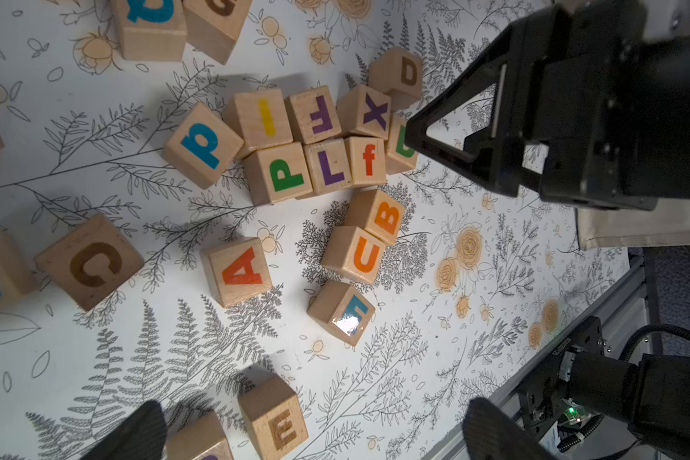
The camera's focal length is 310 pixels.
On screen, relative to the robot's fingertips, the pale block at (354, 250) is higher.
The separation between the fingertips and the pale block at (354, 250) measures 122 mm.
